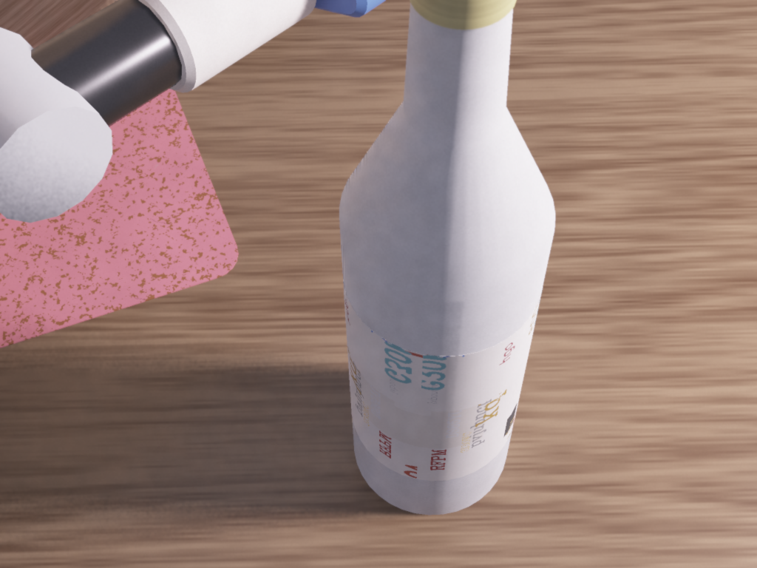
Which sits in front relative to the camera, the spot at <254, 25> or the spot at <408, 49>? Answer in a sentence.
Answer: The spot at <408, 49> is closest.
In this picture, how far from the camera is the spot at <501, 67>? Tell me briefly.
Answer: 30.6 centimeters, roughly.
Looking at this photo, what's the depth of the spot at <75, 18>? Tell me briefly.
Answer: Around 59.4 centimeters.
